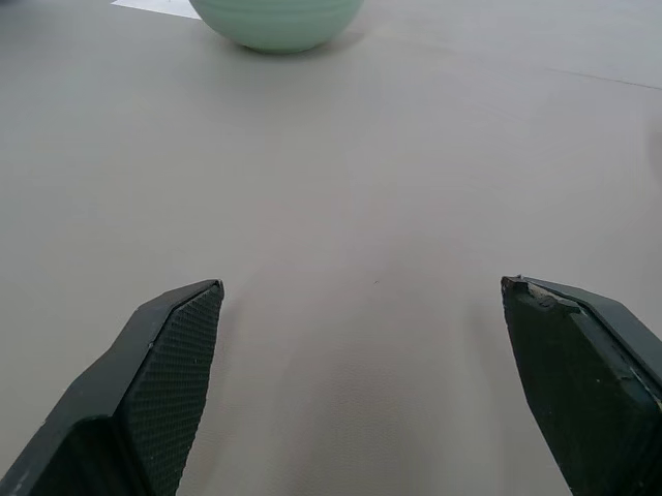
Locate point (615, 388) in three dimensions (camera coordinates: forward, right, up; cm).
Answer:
(6.1, 4.4, -2.1)

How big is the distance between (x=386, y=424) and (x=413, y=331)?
0.092ft

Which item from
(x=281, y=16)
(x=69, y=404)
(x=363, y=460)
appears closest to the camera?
(x=69, y=404)

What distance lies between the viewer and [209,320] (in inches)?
3.63

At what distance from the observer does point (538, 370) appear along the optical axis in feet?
0.275

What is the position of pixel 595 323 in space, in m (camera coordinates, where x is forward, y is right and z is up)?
(0.070, 0.047, -0.013)

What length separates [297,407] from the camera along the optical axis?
4.08 inches

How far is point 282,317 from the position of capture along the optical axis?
0.395 ft

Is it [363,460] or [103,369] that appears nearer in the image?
[103,369]

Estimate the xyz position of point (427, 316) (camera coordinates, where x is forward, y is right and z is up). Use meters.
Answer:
(0.122, 0.031, -0.021)

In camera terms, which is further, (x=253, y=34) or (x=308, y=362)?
(x=253, y=34)

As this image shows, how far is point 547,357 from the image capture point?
0.080 meters

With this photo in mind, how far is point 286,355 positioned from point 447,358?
44 mm

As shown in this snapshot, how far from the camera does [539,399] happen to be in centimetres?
8.3

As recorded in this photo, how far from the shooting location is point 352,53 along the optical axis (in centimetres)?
25.0

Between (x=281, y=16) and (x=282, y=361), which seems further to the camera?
(x=281, y=16)

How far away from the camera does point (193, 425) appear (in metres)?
0.081

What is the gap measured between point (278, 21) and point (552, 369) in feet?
0.672

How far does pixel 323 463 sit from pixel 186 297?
0.169 feet

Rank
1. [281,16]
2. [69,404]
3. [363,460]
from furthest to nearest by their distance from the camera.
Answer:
[281,16]
[363,460]
[69,404]

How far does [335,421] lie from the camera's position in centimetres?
10.3

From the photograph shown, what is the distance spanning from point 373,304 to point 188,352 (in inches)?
2.45
